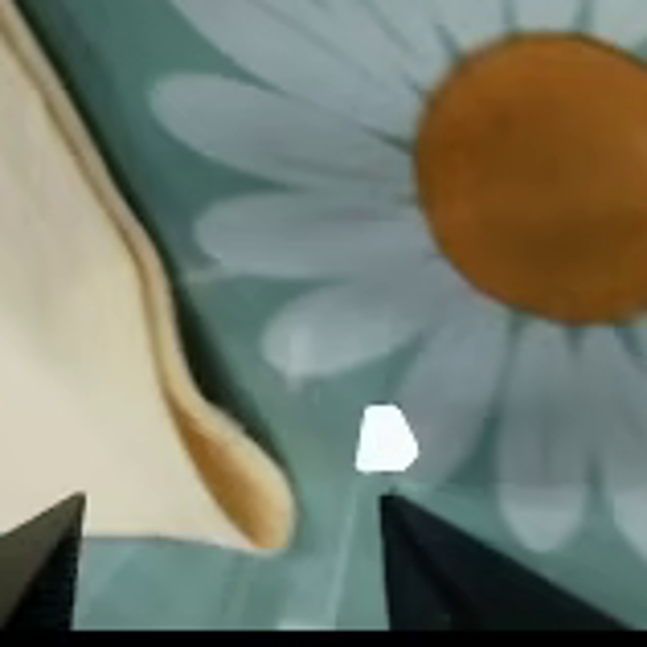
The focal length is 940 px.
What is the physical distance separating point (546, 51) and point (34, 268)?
9.9 cm

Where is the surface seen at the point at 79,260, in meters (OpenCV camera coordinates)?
(-0.043, -0.011, 0.163)

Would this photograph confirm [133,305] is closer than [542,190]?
No

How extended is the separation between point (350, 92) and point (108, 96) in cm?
4.0

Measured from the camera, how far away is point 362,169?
0.430 ft

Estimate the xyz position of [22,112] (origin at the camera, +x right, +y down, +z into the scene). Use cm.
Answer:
(-4.9, -3.4, 15.0)

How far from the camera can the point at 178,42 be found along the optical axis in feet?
0.430

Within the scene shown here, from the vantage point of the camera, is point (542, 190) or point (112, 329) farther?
point (112, 329)

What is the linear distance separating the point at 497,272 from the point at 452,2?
0.119ft

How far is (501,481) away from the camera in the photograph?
0.152 metres

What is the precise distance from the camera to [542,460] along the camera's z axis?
0.146 metres

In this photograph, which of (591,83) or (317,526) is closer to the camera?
(591,83)

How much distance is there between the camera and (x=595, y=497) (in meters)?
0.146

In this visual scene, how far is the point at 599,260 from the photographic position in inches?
4.86

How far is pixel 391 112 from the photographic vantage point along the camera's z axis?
12.4cm

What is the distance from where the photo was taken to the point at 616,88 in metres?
0.111

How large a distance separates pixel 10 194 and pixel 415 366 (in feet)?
0.250

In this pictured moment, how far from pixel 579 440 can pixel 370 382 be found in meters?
0.033

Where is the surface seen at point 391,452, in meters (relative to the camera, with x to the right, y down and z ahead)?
(0.011, 0.022, 0.159)

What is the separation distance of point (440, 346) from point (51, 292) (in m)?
0.074

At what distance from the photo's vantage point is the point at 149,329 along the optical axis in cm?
16.6
